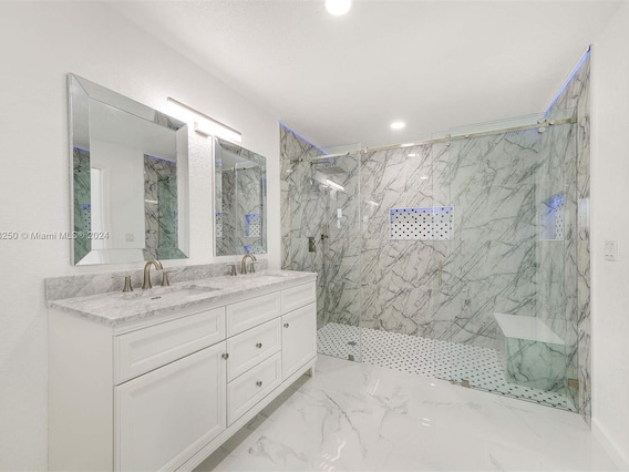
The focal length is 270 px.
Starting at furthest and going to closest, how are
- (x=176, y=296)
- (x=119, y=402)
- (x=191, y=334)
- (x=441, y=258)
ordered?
1. (x=441, y=258)
2. (x=176, y=296)
3. (x=191, y=334)
4. (x=119, y=402)

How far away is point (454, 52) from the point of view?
179 centimetres

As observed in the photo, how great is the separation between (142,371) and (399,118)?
2896 millimetres

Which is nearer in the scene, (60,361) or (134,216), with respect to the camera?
(60,361)

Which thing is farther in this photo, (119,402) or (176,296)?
(176,296)

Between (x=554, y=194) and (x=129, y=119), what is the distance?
10.3 ft

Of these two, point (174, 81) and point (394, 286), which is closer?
point (174, 81)

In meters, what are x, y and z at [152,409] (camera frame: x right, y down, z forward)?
(-0.69, 0.74, 1.18)

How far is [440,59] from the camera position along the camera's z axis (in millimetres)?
1863

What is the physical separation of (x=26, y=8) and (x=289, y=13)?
1.21m

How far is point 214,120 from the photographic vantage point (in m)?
2.11

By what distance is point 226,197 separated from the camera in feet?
7.38

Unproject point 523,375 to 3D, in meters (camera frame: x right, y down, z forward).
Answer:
(1.73, 1.15, 2.19)

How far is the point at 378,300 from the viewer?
365 cm

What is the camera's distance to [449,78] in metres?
2.08

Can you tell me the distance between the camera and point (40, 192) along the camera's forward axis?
1.29 m

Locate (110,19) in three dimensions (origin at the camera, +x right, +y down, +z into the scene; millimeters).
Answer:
(-1131, -1202, 1535)

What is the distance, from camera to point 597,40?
1.62 metres

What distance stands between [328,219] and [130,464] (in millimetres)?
2595

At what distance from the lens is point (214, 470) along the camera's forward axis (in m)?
1.46

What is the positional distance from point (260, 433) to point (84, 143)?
1954 mm

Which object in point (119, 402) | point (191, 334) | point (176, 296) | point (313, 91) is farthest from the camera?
point (313, 91)

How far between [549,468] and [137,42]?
11.0ft
